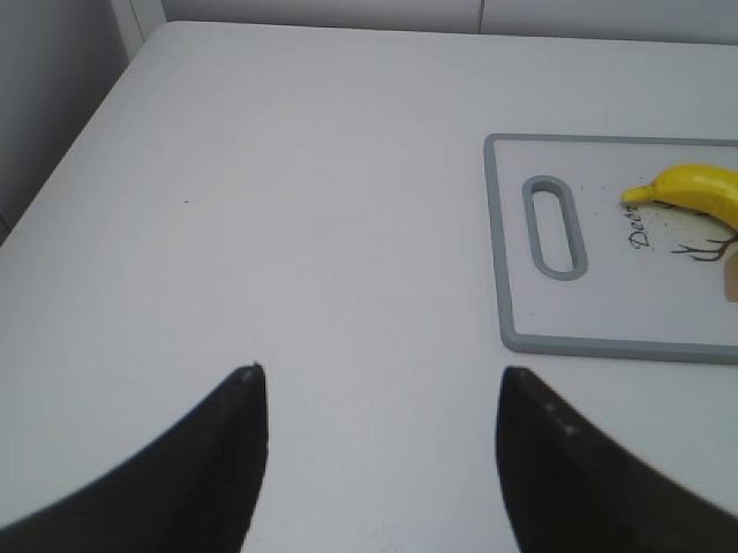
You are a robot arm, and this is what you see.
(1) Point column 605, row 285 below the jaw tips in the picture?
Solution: no
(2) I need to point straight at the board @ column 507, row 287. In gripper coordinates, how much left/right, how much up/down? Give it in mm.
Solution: 94 to the right, 89 down
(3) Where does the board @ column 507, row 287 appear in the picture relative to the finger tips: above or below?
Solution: above
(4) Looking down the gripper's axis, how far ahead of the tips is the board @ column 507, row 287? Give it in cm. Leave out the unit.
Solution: 27.5
